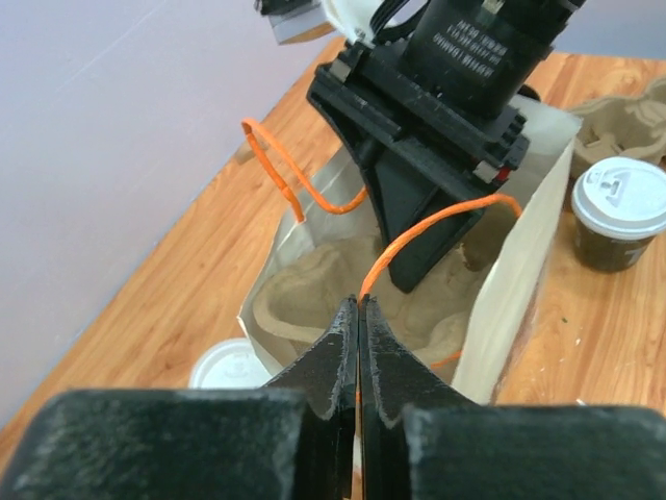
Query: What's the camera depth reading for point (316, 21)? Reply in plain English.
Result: The range from the camera to point (316, 21) is 23.2 cm.
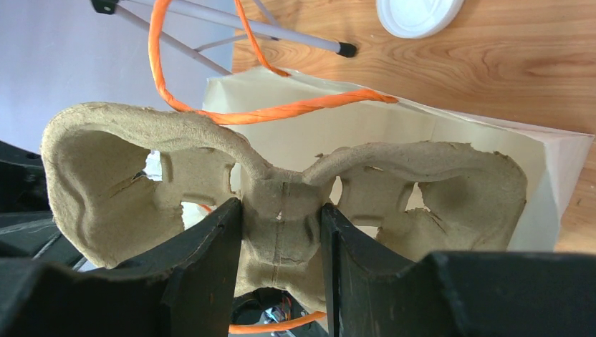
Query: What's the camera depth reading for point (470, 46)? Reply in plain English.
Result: The range from the camera to point (470, 46) is 34.2 cm.
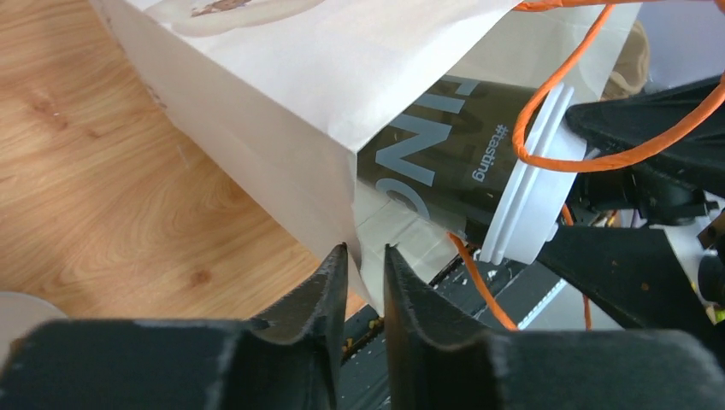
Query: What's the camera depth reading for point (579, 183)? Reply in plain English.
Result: The range from the camera to point (579, 183) is 52.5 cm.
